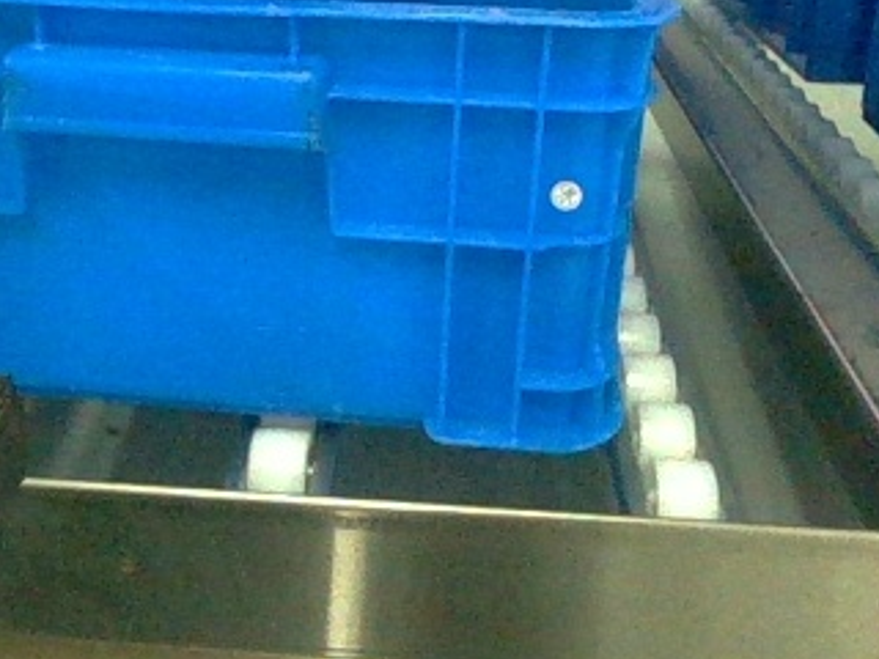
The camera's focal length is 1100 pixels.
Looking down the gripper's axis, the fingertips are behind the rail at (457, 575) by 0.165 metres.
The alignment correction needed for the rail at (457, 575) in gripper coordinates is 0.019 metres to the right and 0.220 metres down.
